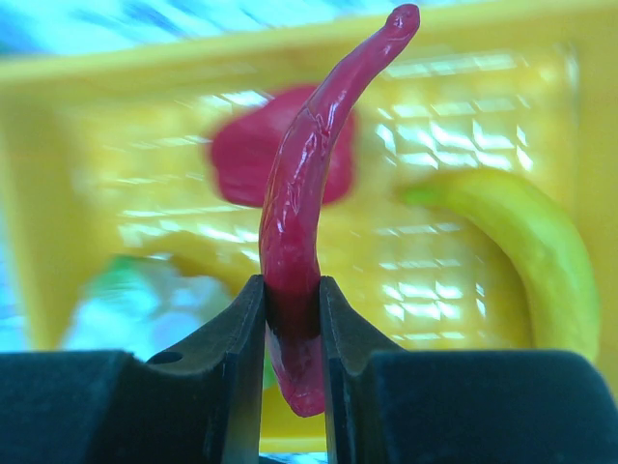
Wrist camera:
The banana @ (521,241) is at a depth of 19.4 cm.
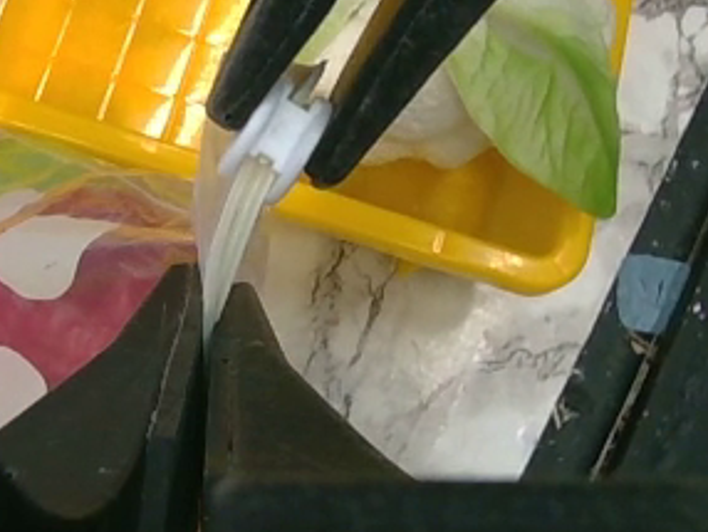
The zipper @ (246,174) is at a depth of 12.2 cm.
